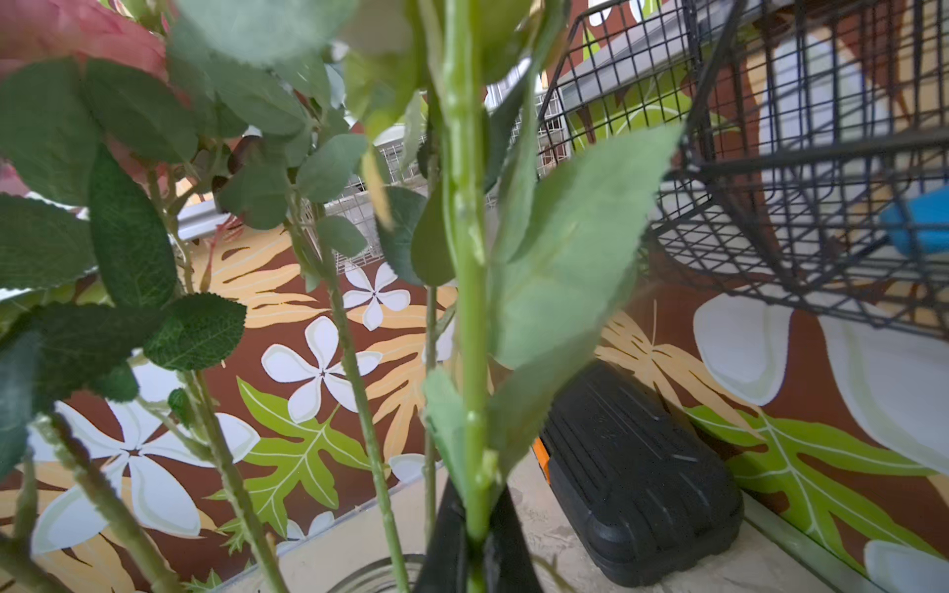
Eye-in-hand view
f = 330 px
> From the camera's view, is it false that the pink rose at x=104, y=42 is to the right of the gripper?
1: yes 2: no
1
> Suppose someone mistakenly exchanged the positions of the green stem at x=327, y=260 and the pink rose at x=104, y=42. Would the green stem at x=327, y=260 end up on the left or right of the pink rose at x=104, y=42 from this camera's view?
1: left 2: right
1
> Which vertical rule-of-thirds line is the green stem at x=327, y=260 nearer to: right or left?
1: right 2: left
2
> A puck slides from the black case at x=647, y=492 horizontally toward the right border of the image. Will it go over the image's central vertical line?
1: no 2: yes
1
